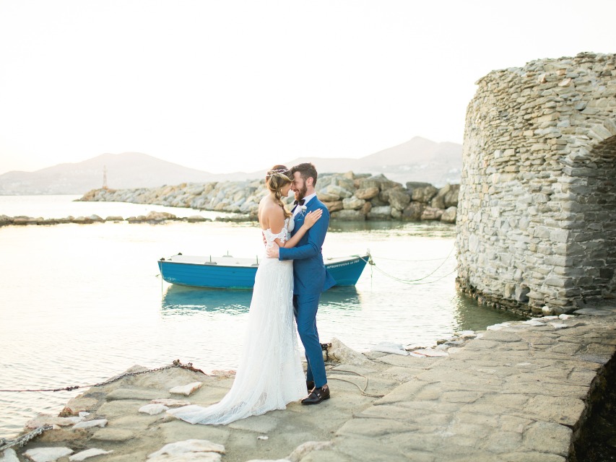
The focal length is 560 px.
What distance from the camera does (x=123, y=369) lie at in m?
7.59

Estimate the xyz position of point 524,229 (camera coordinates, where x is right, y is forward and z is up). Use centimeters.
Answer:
(351, 897, 3)

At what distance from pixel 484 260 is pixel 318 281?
6785mm

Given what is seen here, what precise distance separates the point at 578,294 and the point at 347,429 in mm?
6260

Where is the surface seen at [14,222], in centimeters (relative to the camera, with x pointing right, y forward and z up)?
(-2027, 3880, 57)

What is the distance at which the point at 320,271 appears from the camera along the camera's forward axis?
4.33 metres

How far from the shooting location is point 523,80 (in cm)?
882

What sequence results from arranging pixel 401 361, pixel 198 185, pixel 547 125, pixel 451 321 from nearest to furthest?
pixel 401 361
pixel 547 125
pixel 451 321
pixel 198 185

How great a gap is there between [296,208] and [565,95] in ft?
18.8

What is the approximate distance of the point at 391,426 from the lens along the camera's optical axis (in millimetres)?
3522

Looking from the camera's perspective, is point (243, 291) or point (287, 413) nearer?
point (287, 413)

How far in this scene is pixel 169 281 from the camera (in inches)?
571

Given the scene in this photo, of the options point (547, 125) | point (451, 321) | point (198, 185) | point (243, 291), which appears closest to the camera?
point (547, 125)

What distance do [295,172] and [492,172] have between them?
6.42 meters

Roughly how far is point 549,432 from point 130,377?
3.64 m

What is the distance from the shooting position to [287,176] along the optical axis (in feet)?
13.8

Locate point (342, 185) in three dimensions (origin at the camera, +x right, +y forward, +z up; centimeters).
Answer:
(257, 4115, 339)

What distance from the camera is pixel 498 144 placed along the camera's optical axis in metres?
9.50

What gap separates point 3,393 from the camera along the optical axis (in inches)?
258

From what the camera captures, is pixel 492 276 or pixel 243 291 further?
pixel 243 291

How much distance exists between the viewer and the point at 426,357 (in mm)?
5866

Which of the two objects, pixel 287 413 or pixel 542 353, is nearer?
pixel 287 413

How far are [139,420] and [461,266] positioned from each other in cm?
909
